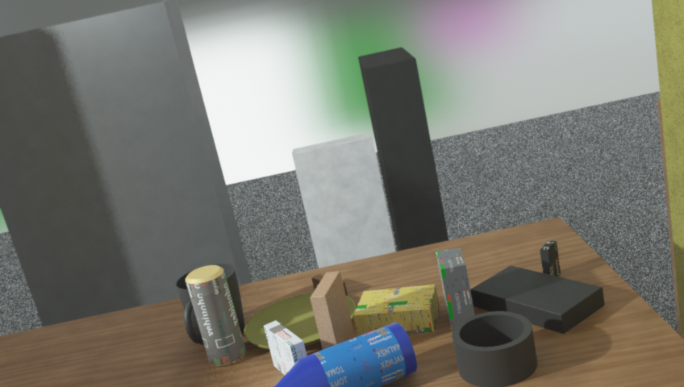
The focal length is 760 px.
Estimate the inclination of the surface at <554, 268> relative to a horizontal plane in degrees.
About 89°

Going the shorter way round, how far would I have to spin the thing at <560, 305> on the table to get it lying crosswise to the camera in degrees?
About 52°

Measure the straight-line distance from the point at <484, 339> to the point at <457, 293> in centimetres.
About 7.6 cm

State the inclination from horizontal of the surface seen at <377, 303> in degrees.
About 0°

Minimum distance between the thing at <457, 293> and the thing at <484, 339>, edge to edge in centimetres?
About 5.5 cm

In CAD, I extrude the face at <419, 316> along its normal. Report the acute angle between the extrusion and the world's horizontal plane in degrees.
About 0°

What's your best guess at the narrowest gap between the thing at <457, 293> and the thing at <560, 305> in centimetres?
About 0.4 cm

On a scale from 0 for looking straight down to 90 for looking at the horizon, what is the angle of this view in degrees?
About 73°

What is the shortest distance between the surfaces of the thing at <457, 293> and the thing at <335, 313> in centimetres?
About 13.1 cm

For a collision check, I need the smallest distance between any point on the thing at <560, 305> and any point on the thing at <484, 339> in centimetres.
About 5.2 cm

